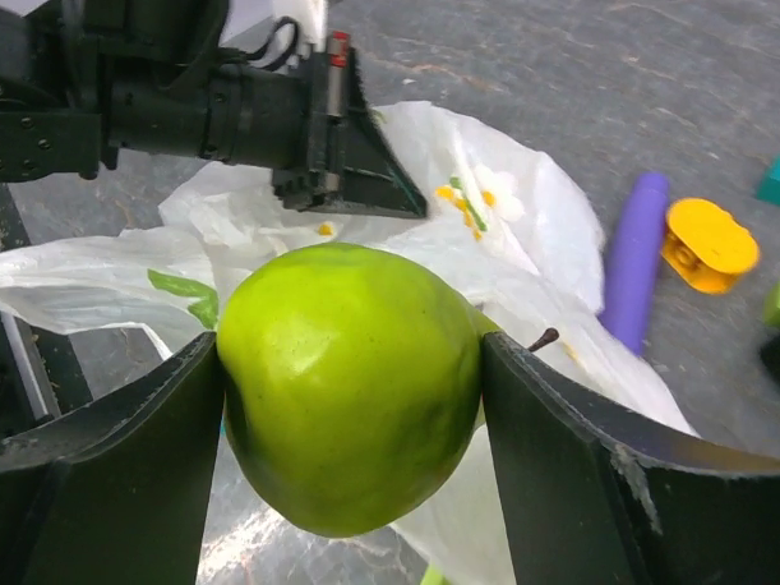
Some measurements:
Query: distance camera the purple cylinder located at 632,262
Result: ~15 inches.
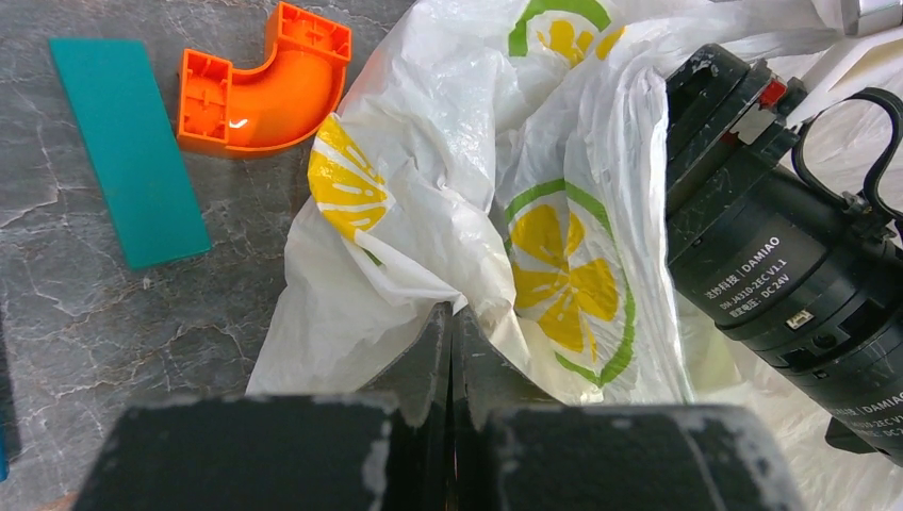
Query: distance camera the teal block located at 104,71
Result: ~6 inches.
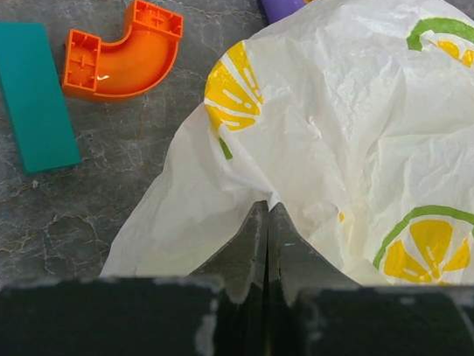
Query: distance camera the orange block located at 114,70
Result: ~9 inches.
